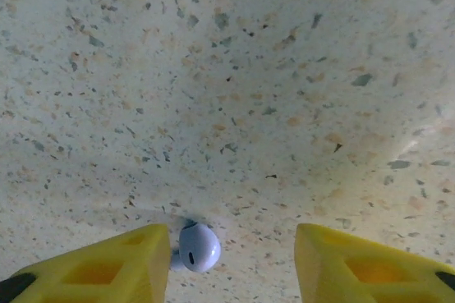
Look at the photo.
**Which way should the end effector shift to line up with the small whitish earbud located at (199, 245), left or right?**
My answer: left.

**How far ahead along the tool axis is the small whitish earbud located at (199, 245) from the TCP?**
Roughly 1.2cm.

